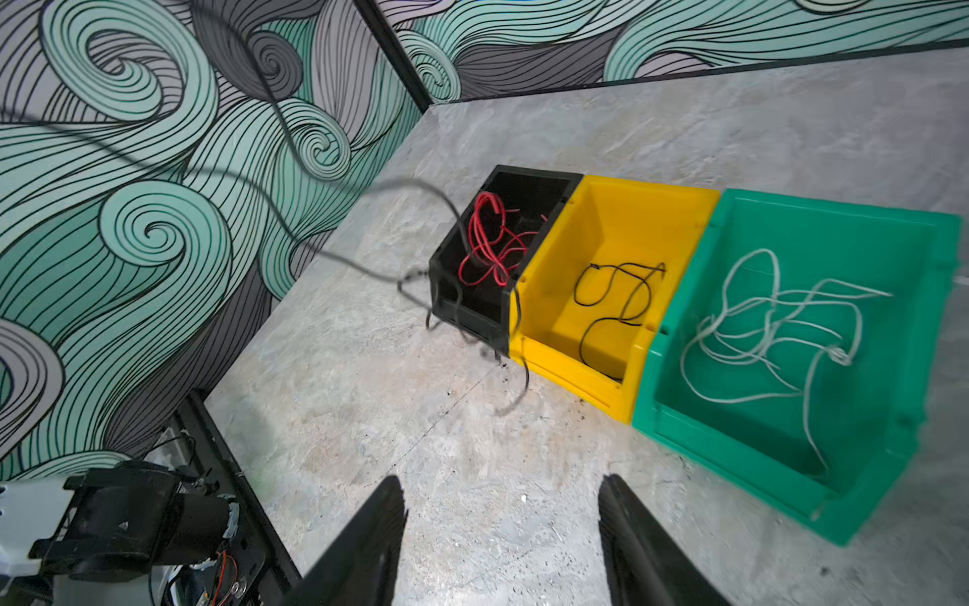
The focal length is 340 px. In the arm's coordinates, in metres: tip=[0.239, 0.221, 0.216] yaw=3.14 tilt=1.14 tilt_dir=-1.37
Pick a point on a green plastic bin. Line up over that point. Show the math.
Green plastic bin: at (886, 249)
Spot straight below the gripper: (612, 536)
Gap right in the picture ≈ 0.205 m
Gap up in the picture ≈ 0.131 m
Picture right, in the arm's axes = (cos(yaw), sin(yaw)) = (cos(3.14), sin(3.14)) = (-1.000, 0.002)
Picture up, in the arm's axes = (-sin(yaw), cos(yaw)) = (-0.002, -1.000)
Move = gap right × picture right + gap up × picture up = 0.205 × (-1.000, 0.002) + 0.131 × (-0.002, -1.000) = (-0.205, -0.131) m
Target = tip + move = (0.239, 0.221) + (-0.205, -0.131) = (0.034, 0.090) m
Distance to move = √((-0.205)² + (-0.131)²) = 0.243 m
Lined up before moving (within 0.02 m)? 0.243 ≥ 0.02, so no
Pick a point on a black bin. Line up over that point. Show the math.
Black bin: at (536, 192)
Spot straight below the gripper: (612, 536)
Gap right in the picture ≈ -0.013 m
Gap up in the picture ≈ 0.310 m
Picture right, in the arm's axes = (cos(yaw), sin(yaw)) = (cos(3.14), sin(3.14)) = (-1.000, 0.002)
Picture up, in the arm's axes = (-sin(yaw), cos(yaw)) = (-0.002, -1.000)
Move = gap right × picture right + gap up × picture up = -0.013 × (-1.000, 0.002) + 0.310 × (-0.002, -1.000) = (0.012, -0.310) m
Target = tip + move = (0.239, 0.221) + (0.012, -0.310) = (0.251, -0.089) m
Distance to move = √(0.012² + (-0.310)²) = 0.310 m
Lined up before moving (within 0.02 m)? 0.310 ≥ 0.02, so no
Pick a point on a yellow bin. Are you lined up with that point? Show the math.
Yellow bin: at (627, 225)
Spot straight below the gripper: (612, 536)
Gap right in the picture ≈ 0.070 m
Gap up in the picture ≈ 0.242 m
Picture right, in the arm's axes = (cos(yaw), sin(yaw)) = (cos(3.14), sin(3.14)) = (-1.000, 0.002)
Picture up, in the arm's axes = (-sin(yaw), cos(yaw)) = (-0.002, -1.000)
Move = gap right × picture right + gap up × picture up = 0.070 × (-1.000, 0.002) + 0.242 × (-0.002, -1.000) = (-0.070, -0.242) m
Target = tip + move = (0.239, 0.221) + (-0.070, -0.242) = (0.169, -0.021) m
Distance to move = √((-0.070)² + (-0.242)²) = 0.252 m
Lined up (within 0.02 m)? 0.252 ≥ 0.02, so no
